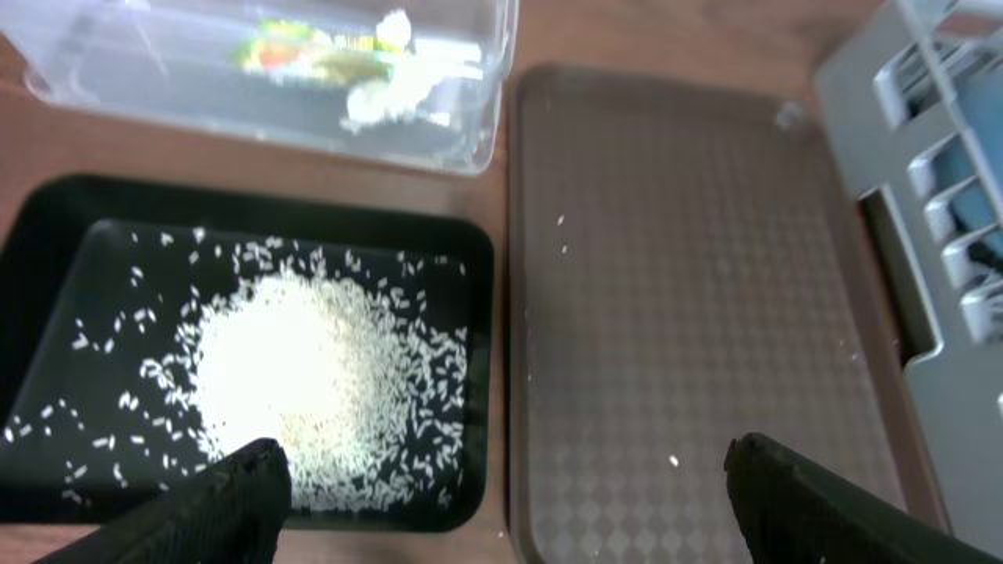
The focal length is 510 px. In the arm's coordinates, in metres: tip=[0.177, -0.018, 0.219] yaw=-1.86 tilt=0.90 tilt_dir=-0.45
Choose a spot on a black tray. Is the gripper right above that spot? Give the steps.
Black tray: at (91, 224)
Going straight down, the gripper lands at: (424, 496)
Offset right in the picture ≈ -0.221 m
Offset up in the picture ≈ 0.154 m
Picture right, in the arm's axes = (cos(yaw), sin(yaw)) = (cos(-1.86), sin(-1.86)) = (-0.285, -0.958)
Picture up, in the arm's axes = (-sin(yaw), cos(yaw)) = (0.958, -0.285)
Move = offset right · picture right + offset up · picture up = -0.221 · (-0.285, -0.958) + 0.154 · (0.958, -0.285) = (0.211, 0.168) m
Goal = tip + move = (0.177, -0.018) + (0.211, 0.168) = (0.388, 0.150) m
Length of the move = √(0.211² + 0.168²) = 0.270 m
Lined up (within 0.02 m)? 0.270 ≥ 0.02, so no
